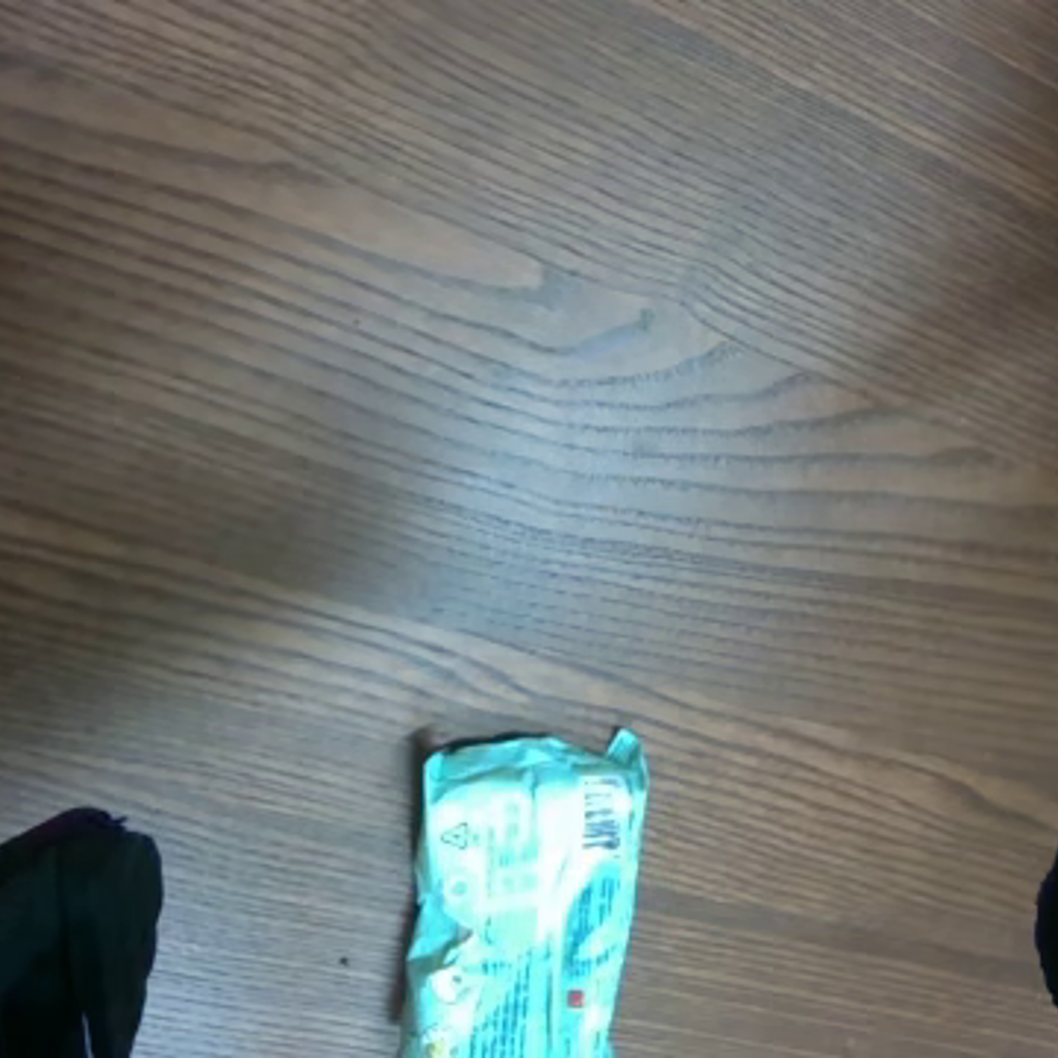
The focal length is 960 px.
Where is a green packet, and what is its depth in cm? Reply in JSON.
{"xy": [530, 850], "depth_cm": 30.4}
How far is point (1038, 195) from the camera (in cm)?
35.5
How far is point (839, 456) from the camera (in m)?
0.345
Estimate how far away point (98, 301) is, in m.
0.273
